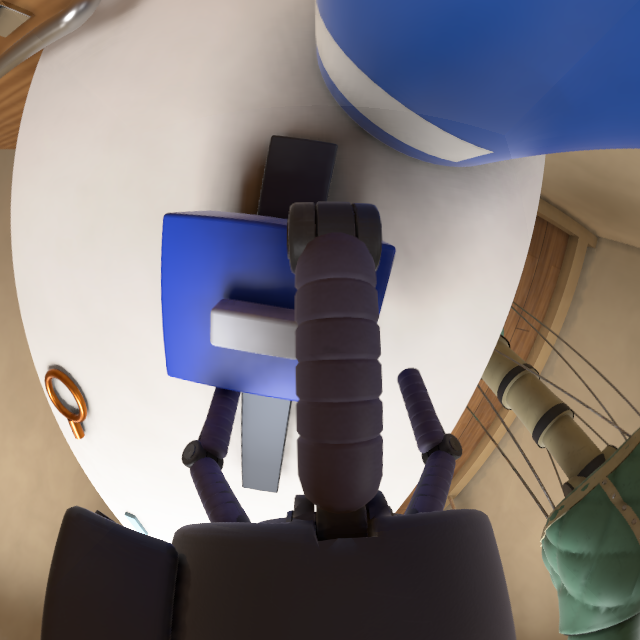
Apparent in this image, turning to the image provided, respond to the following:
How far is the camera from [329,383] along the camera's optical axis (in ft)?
0.121

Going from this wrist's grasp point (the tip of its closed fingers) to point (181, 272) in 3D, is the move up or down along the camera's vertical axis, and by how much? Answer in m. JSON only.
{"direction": "up", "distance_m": 0.028}

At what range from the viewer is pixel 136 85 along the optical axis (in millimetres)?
124

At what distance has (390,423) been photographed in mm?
247

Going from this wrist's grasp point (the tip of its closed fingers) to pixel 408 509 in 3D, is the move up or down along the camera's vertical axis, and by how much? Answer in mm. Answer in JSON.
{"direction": "down", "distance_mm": 60}

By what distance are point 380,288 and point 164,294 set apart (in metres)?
0.092

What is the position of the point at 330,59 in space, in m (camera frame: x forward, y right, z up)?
(0.096, 0.005, 0.135)

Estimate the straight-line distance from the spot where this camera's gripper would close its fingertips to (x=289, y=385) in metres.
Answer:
0.028

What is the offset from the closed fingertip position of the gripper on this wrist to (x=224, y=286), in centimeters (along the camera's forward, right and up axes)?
(-2.6, -3.9, 2.2)

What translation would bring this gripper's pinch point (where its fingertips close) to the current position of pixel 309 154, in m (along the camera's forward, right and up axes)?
(0.006, -0.006, 0.103)

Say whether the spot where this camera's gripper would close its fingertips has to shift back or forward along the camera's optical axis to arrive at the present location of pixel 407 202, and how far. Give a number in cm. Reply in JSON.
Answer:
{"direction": "forward", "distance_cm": 4.0}

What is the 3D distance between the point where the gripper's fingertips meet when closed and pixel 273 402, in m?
0.097

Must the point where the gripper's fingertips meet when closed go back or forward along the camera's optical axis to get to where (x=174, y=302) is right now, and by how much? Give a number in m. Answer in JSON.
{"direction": "back", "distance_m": 0.024}

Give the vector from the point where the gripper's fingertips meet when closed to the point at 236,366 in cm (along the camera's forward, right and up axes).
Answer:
(-1.1, -3.9, -1.3)

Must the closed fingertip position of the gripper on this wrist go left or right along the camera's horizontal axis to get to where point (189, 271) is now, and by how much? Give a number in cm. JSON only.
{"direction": "left", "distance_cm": 5.4}

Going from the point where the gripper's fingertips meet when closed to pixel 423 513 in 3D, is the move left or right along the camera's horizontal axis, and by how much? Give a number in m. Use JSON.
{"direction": "right", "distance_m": 0.017}

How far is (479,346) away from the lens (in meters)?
0.216

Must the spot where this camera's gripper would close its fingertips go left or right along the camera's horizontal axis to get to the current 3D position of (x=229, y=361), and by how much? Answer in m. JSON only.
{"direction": "left", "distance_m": 0.042}

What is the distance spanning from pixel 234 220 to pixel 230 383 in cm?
7.4

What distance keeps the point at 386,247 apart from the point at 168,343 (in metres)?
0.105
